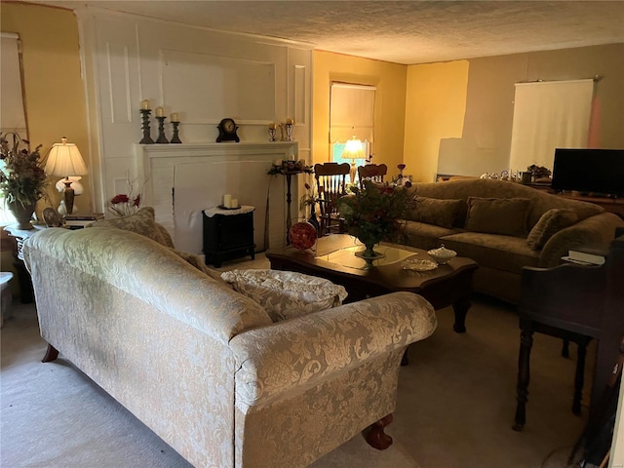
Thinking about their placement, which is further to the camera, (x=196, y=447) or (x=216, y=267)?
(x=216, y=267)

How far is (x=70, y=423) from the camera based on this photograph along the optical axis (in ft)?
7.89

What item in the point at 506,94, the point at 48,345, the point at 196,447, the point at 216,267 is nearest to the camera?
the point at 196,447

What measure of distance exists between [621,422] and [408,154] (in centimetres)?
730

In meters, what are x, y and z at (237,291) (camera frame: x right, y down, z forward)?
(-0.30, 0.23, 1.97)

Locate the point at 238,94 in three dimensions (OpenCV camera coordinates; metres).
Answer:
(-0.80, -1.52, 5.38)

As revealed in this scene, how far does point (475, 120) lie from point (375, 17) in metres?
3.24

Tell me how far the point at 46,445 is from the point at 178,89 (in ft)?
11.6

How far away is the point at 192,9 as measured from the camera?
4.17 metres

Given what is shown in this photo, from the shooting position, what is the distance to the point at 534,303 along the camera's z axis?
227 centimetres

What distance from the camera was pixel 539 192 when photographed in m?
4.62

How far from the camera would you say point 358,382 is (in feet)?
6.49

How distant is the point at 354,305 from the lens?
184 cm

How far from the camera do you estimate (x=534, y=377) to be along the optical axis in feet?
9.50

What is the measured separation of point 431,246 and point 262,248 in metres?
2.16

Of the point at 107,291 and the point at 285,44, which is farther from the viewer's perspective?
the point at 285,44

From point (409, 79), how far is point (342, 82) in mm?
1589

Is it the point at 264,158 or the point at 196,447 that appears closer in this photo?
the point at 196,447

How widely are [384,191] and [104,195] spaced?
260 centimetres

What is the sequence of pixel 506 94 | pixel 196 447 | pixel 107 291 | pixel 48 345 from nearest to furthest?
pixel 196 447, pixel 107 291, pixel 48 345, pixel 506 94

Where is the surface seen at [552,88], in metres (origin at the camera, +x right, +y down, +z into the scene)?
(3.03, -1.84, 6.25)

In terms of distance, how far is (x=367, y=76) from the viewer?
7051 millimetres

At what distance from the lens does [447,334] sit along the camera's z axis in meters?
3.51
